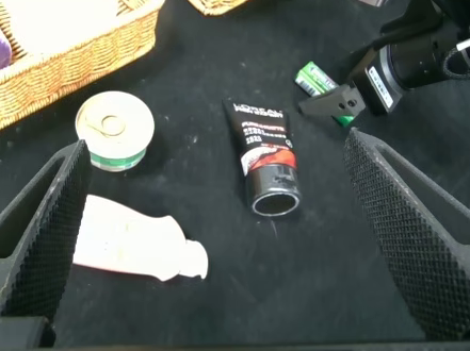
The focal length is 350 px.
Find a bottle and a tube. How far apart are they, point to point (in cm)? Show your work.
Bottle: pixel (133, 244), depth: about 26.2 cm
Tube: pixel (258, 123), depth: about 34.2 cm
Gap across the image: about 14.9 cm
Depth gap = 34.2 - 26.2 = 8.0 cm
Straight-line distance = sqrt(gap across the image^2 + depth gap^2) = sqrt(14.9^2 + 8.0^2) = 16.9 cm
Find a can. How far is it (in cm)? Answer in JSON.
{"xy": [114, 118], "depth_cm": 29.6}
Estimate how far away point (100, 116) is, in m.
0.293
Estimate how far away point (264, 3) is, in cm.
45.5
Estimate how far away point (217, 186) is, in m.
0.330
